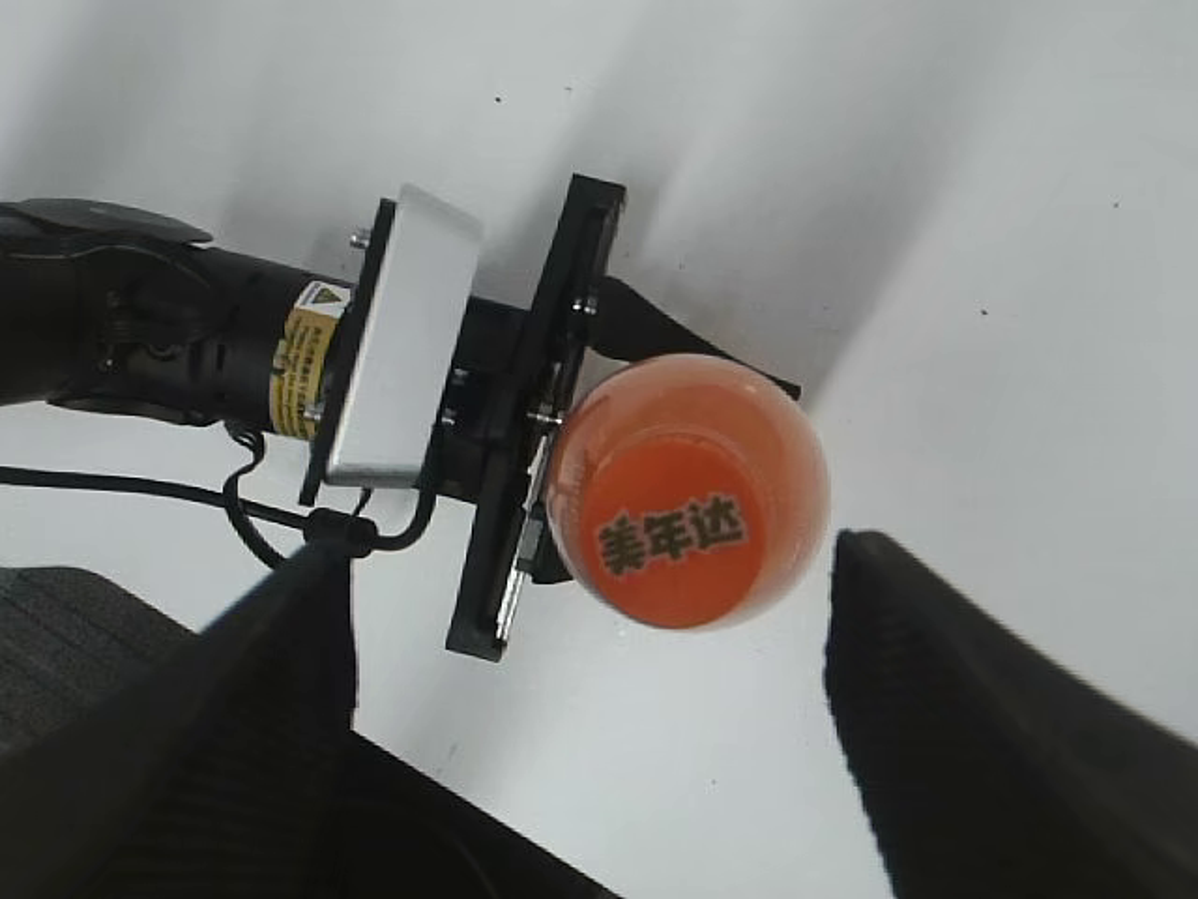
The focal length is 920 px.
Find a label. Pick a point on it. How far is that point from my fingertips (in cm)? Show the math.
Where the fingertips would meet: pixel (595, 608), depth ≈ 12.1 cm
Label: pixel (313, 319), depth ≈ 28.3 cm
Forward = object depth - fingertip depth = 28.3 - 12.1 = 16.2 cm
Right of the fingertips ≈ -8.8 cm
Down from the fingertips ≈ -5.5 cm
Distance = √(forward² + right² + down²) = √(16.2² + (-8.8)² + (-5.5)²) = 19.2 cm
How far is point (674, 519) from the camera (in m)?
0.13
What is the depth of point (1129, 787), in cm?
6.7
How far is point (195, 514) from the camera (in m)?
0.40
